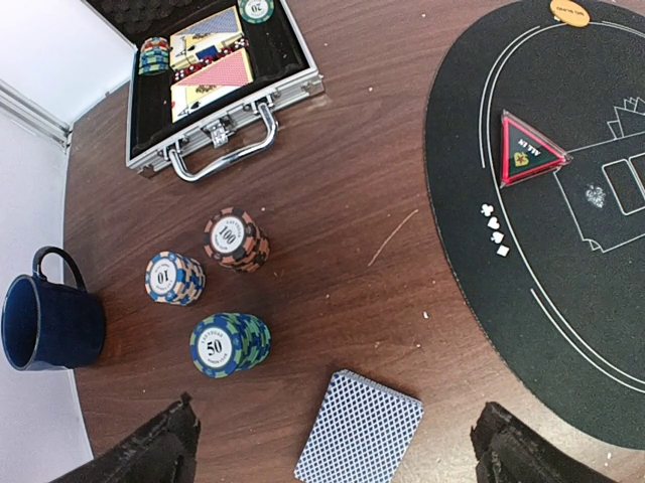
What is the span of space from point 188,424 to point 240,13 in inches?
16.00

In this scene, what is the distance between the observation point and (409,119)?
0.265m

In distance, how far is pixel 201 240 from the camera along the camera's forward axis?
0.282m

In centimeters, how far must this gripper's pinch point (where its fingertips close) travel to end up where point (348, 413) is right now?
12.6

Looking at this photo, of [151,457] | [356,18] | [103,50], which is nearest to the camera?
[151,457]

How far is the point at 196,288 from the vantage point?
0.844ft

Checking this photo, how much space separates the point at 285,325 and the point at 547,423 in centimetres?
20.8

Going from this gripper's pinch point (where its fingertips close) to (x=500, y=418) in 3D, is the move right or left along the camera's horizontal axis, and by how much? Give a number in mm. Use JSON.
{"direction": "right", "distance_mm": 45}

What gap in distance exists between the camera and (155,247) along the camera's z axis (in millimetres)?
293

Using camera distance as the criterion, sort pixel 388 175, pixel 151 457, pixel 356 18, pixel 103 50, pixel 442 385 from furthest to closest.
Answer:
pixel 103 50 → pixel 356 18 → pixel 388 175 → pixel 442 385 → pixel 151 457

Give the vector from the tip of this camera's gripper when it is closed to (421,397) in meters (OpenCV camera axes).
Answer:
(0.061, 0.048, 0.120)

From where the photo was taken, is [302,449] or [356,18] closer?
[302,449]

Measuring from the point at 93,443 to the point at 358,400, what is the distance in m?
0.298

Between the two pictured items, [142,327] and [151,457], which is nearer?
[151,457]

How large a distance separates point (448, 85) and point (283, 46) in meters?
0.165

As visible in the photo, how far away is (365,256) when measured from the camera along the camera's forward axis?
0.246 meters

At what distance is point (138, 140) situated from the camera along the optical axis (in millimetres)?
301

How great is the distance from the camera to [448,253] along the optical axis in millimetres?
231

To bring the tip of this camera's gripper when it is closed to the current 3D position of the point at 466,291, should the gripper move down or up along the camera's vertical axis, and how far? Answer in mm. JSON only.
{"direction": "up", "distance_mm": 25}

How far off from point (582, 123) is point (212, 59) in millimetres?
373

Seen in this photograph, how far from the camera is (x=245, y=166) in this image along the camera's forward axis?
290mm

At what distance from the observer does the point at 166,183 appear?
30.9 cm

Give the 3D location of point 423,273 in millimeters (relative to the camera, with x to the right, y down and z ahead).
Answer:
(65, 15, 233)

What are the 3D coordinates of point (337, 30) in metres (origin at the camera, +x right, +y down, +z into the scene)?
(0.006, -0.237, 0.311)

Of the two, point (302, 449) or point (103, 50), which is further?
point (103, 50)

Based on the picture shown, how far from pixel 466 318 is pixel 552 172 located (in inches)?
5.37

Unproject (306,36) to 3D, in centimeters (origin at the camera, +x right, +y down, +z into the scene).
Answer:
(-2.6, -23.4, 31.8)
